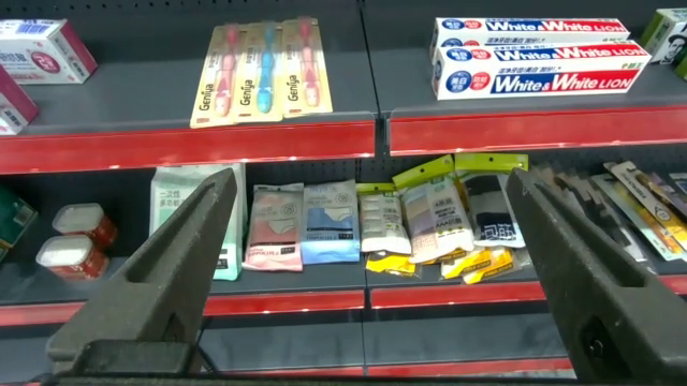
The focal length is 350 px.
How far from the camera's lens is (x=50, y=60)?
39.8 centimetres

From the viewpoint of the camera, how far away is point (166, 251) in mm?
88

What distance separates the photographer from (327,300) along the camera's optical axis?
0.69 meters

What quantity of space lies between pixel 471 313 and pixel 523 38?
0.82m

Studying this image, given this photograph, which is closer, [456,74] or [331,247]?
[456,74]

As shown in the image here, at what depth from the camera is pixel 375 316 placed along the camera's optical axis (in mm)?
1017

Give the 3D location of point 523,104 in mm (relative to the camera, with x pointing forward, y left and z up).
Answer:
(368, -190, 93)

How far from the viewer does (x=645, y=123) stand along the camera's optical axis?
374 millimetres

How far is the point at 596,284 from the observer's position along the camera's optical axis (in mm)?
79

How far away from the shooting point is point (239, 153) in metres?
0.37

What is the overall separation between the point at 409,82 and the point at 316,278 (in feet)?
1.42

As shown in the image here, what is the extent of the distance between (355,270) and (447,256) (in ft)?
0.58

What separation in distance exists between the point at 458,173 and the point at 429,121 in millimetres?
394

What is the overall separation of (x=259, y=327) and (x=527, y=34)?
0.94 meters

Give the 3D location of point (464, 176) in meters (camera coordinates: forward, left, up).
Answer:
(0.720, -0.250, 0.036)

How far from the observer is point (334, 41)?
47.7 centimetres

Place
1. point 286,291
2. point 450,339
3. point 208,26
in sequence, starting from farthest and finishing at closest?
point 450,339 > point 286,291 > point 208,26

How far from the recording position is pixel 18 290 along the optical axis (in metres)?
0.70

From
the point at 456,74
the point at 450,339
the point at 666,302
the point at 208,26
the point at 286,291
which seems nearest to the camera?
the point at 666,302

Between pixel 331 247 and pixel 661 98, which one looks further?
pixel 331 247

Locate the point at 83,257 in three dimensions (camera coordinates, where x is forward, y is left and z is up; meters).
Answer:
(0.669, 0.488, -0.121)

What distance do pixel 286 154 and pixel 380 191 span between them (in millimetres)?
437

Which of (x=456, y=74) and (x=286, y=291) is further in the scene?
(x=286, y=291)
